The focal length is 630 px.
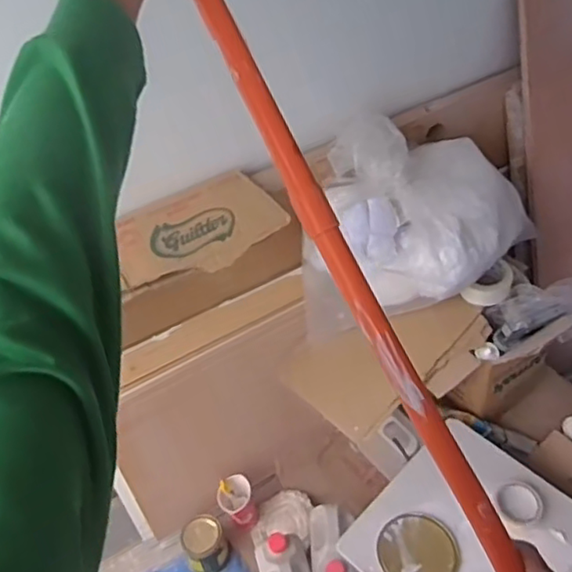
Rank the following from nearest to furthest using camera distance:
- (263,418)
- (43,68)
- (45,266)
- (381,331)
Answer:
(45,266) → (43,68) → (381,331) → (263,418)

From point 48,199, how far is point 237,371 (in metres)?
1.313

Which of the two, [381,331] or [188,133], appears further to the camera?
[188,133]

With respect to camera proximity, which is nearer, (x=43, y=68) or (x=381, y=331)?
(x=43, y=68)

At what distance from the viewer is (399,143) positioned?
1.354 meters

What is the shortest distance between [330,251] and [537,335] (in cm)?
110.2

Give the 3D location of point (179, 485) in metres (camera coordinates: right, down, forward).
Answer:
(-0.275, 0.512, 1.596)

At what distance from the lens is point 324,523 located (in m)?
1.412

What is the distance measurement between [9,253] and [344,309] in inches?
44.27

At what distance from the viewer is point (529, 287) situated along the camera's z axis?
56.11 inches

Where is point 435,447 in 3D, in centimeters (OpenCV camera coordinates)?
(10.4, 11.3, 43.5)

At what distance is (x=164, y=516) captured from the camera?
1585 mm

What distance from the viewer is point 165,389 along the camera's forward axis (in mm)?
1509

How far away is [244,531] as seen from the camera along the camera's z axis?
1.611 metres

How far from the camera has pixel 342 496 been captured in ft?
5.670

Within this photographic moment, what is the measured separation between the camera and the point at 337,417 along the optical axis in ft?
4.591

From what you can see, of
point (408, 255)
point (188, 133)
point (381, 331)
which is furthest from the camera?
point (188, 133)

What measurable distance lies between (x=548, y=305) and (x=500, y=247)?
0.175 meters

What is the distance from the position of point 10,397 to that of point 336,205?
116.8 cm

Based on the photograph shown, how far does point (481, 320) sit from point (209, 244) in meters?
0.636

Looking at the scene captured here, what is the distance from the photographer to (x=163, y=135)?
1444mm

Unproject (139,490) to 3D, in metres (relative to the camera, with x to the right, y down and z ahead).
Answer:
(-0.359, 0.502, 1.528)

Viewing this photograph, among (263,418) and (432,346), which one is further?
(263,418)
